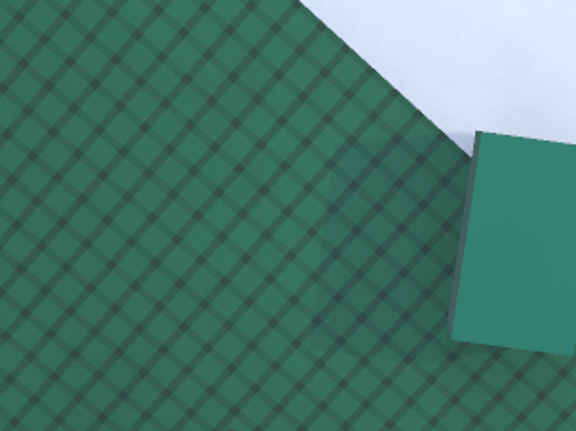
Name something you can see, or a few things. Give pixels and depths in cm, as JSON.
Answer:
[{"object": "block", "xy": [525, 242], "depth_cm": 21.2}]

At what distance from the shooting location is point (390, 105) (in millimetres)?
231

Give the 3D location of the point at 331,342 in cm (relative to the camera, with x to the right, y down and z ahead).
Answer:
(1.2, 3.6, 24.1)

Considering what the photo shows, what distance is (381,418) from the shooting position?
0.242 m

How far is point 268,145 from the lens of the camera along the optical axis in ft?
0.776

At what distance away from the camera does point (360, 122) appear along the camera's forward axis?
232 mm

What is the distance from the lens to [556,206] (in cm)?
21.0

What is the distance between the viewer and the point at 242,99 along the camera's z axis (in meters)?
0.236

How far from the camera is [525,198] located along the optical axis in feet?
0.693

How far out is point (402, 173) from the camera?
0.763 ft
